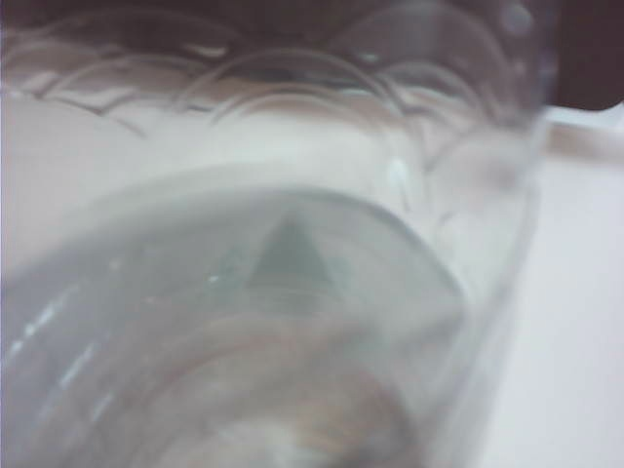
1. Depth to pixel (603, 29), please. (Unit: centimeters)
43.2 cm
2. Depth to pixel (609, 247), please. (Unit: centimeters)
31.6 cm
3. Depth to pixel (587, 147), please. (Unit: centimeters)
47.7 cm
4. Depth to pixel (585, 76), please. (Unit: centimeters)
46.0 cm
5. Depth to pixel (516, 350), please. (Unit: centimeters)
22.8 cm
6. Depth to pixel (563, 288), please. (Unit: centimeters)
27.4 cm
